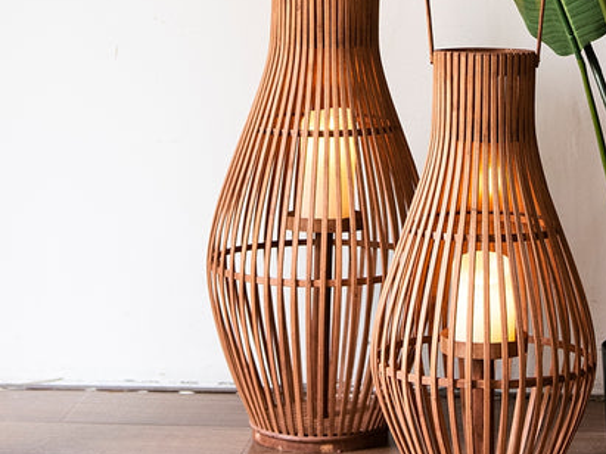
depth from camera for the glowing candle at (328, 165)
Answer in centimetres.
205.6 cm.
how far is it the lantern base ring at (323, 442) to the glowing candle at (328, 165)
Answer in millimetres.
320 mm.
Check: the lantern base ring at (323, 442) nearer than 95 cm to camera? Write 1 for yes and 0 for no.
0
